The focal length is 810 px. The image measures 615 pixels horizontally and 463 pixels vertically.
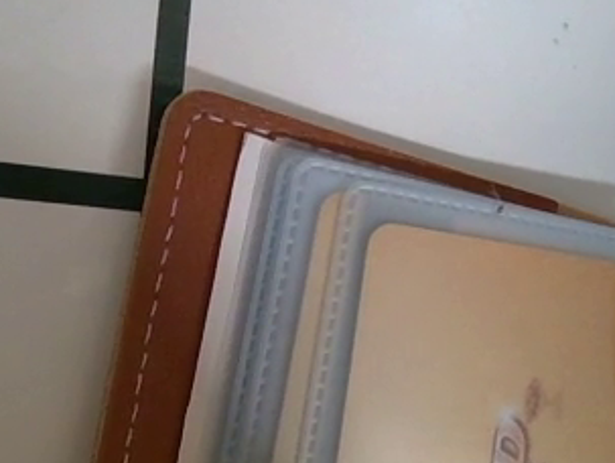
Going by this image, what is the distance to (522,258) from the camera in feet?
0.340

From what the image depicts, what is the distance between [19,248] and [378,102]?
0.164 feet

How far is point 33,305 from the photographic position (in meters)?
0.090

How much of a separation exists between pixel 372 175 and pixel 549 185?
0.118ft

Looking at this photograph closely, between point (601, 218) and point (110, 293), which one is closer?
point (110, 293)

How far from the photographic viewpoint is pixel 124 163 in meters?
0.095

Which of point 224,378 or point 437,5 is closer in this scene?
point 224,378

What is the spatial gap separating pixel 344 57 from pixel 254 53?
1.3 centimetres

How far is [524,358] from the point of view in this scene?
104mm

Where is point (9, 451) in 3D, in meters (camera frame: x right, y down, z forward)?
(-0.034, 0.025, 0.089)

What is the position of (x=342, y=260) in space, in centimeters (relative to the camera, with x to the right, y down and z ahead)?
(0.4, 0.4, 9.4)

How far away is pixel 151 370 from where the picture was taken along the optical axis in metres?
0.090

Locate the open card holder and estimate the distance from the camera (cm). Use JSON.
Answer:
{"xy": [143, 399], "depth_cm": 8.9}

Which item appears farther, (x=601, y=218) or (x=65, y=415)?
(x=601, y=218)

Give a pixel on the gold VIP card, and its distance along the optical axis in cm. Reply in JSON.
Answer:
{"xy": [508, 399], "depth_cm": 10.3}

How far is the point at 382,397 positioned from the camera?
95mm

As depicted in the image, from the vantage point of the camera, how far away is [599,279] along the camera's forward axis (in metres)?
0.109

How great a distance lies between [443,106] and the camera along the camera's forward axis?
0.113 m
